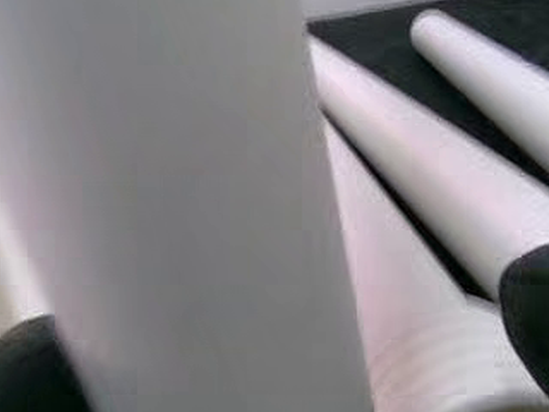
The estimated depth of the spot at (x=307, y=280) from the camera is 72 mm.
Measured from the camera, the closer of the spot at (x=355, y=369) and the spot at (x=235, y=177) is the spot at (x=235, y=177).
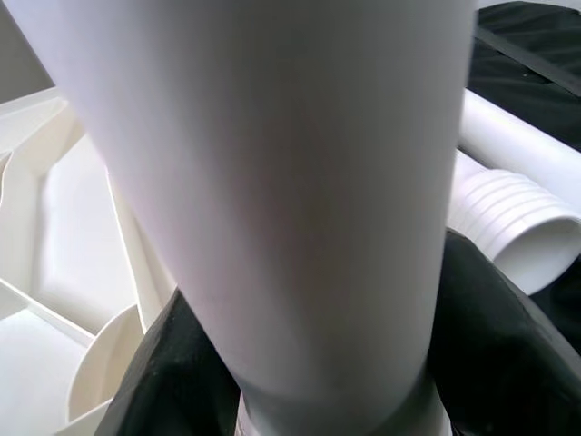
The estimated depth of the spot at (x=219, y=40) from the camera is 39 mm.
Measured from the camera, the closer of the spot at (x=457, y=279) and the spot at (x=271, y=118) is the spot at (x=271, y=118).
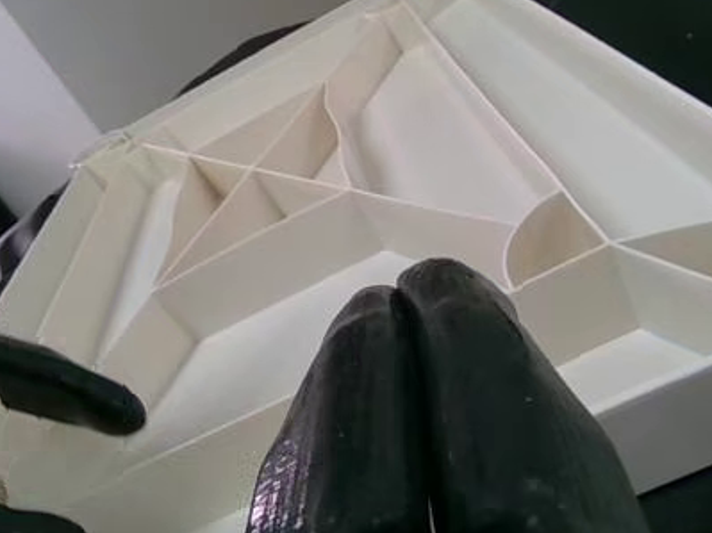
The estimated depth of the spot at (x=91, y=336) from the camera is 328 mm.
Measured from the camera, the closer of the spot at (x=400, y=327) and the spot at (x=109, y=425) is the spot at (x=400, y=327).
